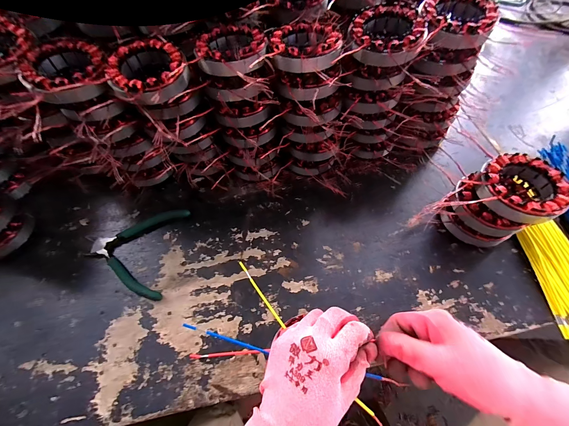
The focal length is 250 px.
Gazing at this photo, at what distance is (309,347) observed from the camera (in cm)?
21.8

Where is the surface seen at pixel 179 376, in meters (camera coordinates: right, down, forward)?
(-0.116, 0.182, 0.280)

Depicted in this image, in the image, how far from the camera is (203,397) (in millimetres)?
269

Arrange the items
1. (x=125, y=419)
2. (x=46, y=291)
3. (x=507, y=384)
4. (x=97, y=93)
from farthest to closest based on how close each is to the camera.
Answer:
1. (x=46, y=291)
2. (x=97, y=93)
3. (x=125, y=419)
4. (x=507, y=384)

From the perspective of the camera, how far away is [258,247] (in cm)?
36.4

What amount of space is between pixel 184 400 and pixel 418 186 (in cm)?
42.8

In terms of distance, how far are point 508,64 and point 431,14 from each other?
39.9cm

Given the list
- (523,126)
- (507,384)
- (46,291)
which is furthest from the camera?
(523,126)

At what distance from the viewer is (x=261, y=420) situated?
0.211m

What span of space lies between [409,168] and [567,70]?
47.4 centimetres

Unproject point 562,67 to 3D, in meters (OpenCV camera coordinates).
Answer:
(0.602, -0.315, 0.546)

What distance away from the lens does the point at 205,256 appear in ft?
1.180

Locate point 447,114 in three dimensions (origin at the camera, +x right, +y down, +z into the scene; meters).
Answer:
(0.253, -0.153, 0.392)

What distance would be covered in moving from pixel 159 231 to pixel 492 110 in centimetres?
62.2

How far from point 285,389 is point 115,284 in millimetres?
264

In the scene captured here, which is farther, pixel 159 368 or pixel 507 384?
pixel 159 368

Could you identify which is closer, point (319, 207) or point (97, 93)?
point (97, 93)

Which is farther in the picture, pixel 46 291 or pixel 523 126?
pixel 523 126

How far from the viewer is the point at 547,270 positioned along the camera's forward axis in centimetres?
31.5

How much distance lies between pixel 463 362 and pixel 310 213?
0.804 ft

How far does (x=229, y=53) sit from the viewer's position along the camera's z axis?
32.8cm

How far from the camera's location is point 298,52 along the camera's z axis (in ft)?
0.932

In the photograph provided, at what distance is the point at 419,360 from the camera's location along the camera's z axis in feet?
0.739
